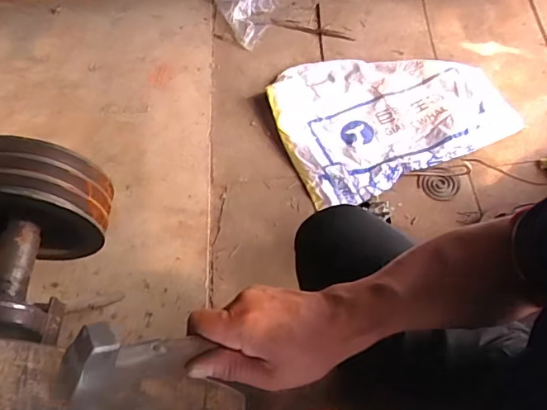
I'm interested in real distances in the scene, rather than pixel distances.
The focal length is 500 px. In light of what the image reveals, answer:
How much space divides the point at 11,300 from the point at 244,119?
0.733 meters

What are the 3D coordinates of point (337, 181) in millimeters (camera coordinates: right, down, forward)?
(141, -52, 1094)

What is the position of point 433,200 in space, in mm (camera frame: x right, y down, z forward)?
(346, -10, 1080)

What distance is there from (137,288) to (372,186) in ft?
1.775

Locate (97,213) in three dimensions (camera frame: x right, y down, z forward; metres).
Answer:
(-0.236, 0.012, 0.668)

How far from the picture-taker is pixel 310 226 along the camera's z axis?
68.4 cm

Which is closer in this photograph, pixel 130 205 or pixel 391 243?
pixel 391 243

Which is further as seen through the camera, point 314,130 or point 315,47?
point 315,47

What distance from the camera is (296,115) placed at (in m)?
1.176

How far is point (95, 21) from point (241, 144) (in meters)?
0.566

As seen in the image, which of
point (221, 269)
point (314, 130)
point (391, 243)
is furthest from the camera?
point (314, 130)

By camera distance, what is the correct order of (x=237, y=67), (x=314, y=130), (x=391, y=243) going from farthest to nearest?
(x=237, y=67)
(x=314, y=130)
(x=391, y=243)

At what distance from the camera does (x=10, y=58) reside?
50.37 inches

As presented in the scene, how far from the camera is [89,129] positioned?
120.1cm

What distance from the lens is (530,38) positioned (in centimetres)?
126.5

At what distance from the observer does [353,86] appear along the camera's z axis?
122.4 cm

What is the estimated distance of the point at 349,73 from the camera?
1.235m

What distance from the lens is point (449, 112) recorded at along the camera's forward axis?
1146mm

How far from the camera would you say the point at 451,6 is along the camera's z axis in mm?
1326

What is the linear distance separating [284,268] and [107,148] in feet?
1.652

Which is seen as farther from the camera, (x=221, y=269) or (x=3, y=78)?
(x=3, y=78)

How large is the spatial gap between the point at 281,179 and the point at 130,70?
499mm

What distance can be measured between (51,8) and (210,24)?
45.2 cm
